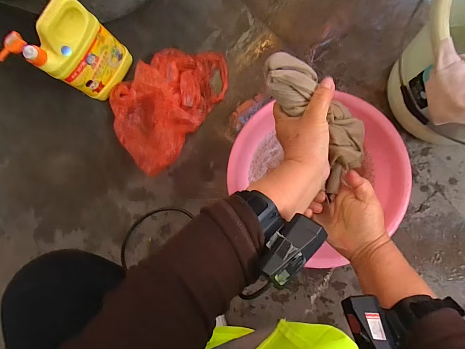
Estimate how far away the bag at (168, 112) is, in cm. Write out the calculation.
Edges: (222, 54), (128, 153)
Physical size ≈ 32.6 cm
Size in the image = √((222 - 128)² + (153 - 54)²) = 137 px
Focal length ≈ 280 px
Distance = focal length × physical size / size in the image = 280 × 32.6 / 137 = 66.6 cm
